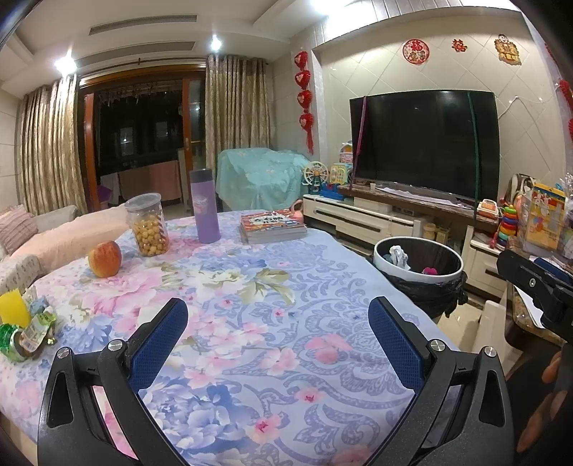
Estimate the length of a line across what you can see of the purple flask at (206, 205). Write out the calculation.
Actual size ~ 6.0 cm
Endpoints: (193, 207), (216, 205)
Apparent size = sqrt((216 - 193)**2 + (207 - 205)**2) = 23 px
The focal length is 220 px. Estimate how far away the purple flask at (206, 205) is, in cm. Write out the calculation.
Depth = focal length * actual size / apparent size = 220 * 6.0 / 23 = 57.4 cm
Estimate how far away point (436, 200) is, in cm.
113.8
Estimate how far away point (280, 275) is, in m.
0.396
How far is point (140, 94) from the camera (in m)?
2.376
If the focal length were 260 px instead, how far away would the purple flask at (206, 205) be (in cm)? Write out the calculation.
Depth = focal length * actual size / apparent size = 260 * 6.0 / 23 = 67.8 cm
